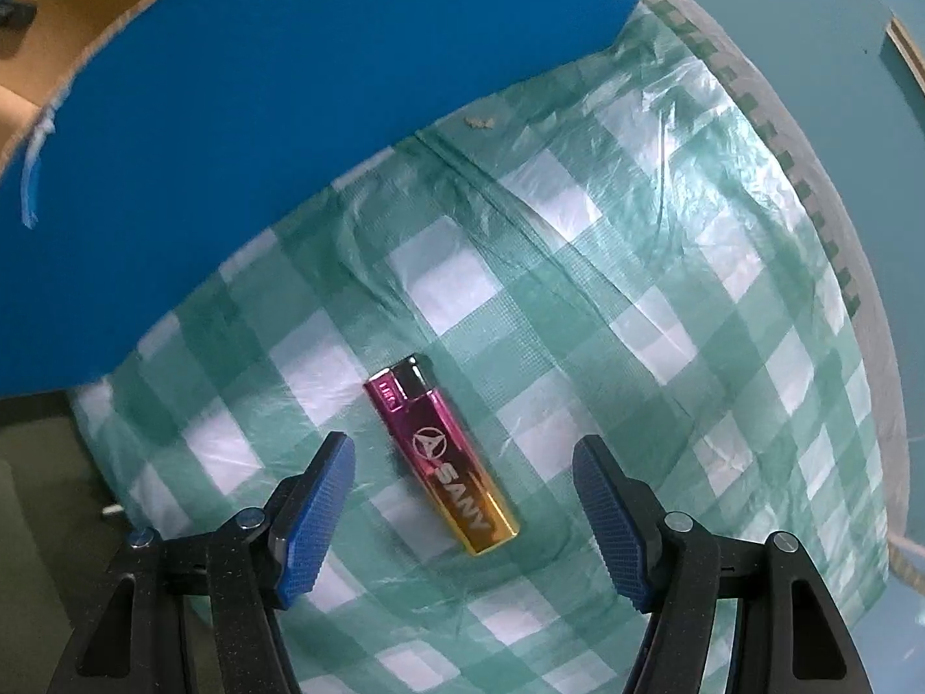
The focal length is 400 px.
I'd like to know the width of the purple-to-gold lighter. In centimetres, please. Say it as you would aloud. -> two centimetres
